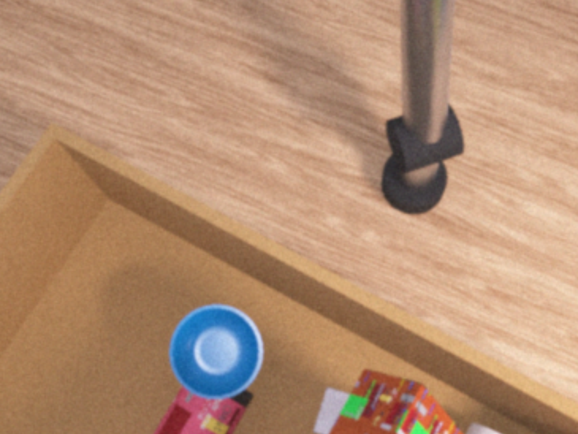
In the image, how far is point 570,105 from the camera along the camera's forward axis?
0.855 m

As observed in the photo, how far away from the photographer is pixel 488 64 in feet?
2.885

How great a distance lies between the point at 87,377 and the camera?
79.4cm

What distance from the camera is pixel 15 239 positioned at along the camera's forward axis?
2.369 feet

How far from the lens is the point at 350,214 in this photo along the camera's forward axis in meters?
0.832

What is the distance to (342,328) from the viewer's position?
2.590ft

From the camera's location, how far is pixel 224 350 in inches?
28.21

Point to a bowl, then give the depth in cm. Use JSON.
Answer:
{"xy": [216, 352], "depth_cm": 71.7}

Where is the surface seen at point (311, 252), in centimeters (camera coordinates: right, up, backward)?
(2.5, -4.0, -82.2)

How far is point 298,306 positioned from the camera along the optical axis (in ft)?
2.627

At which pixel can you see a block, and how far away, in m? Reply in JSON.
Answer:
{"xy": [330, 411], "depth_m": 0.742}
